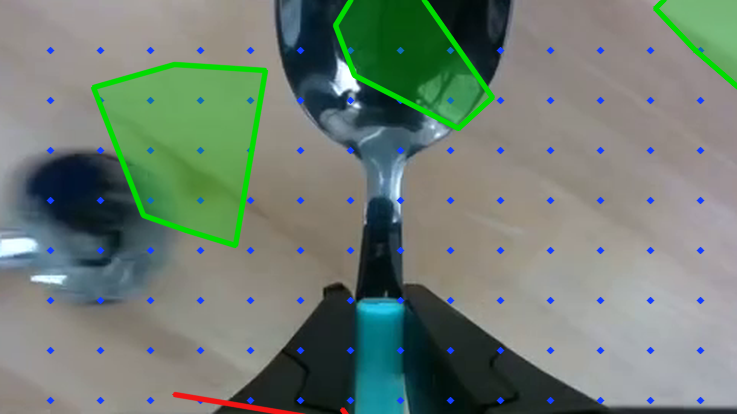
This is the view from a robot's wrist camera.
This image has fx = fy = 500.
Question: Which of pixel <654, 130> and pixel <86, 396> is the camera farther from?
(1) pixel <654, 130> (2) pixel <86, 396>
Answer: 2

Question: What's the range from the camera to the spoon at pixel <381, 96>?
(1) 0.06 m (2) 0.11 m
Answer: 2

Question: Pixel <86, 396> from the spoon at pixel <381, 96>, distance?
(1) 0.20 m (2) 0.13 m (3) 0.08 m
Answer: 2

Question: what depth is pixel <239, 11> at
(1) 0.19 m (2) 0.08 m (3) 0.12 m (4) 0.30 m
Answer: 3

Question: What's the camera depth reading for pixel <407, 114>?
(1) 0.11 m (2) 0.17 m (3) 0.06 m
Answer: 1

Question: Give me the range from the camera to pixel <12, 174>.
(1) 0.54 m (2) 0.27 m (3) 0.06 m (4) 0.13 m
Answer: 4

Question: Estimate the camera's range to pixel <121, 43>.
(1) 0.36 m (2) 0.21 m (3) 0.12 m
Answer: 3

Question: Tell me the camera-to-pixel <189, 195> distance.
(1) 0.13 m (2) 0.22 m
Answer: 1

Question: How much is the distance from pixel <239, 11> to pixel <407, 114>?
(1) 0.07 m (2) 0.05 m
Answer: 2

